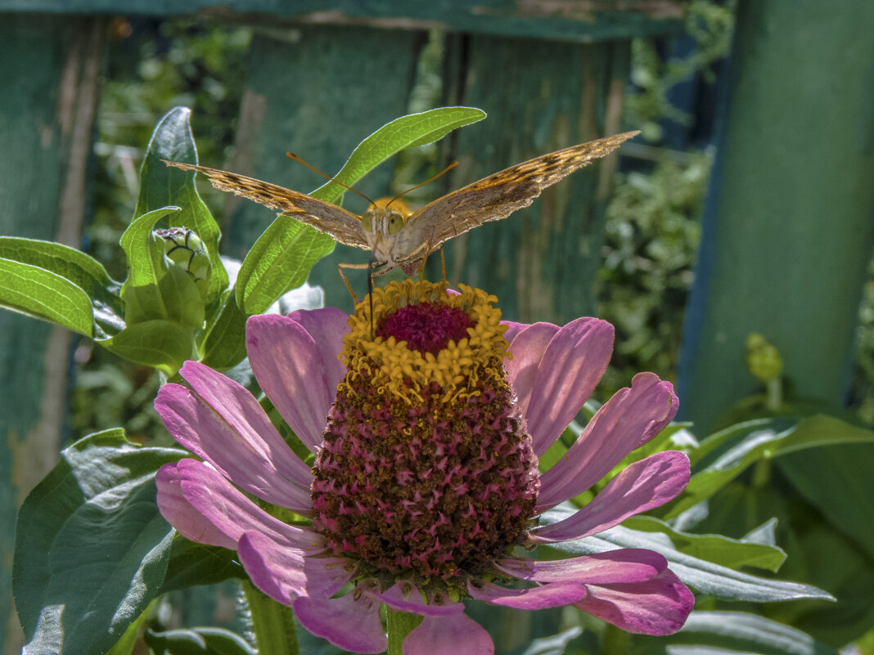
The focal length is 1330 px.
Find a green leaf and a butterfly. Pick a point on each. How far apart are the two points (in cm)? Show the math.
Green leaf: at (684, 565), depth ≈ 17.0 cm
Butterfly: at (423, 222), depth ≈ 17.7 cm
Difference across the image ≈ 5.5 cm
Depth difference = 17.7 − 17.0 = 0.7 cm
Straight-line distance = √(difference across the image² + depth difference²) = √(5.5² + 0.7²) = 5.5 cm
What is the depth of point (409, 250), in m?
0.18
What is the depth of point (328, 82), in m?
0.26
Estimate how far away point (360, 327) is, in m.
0.16
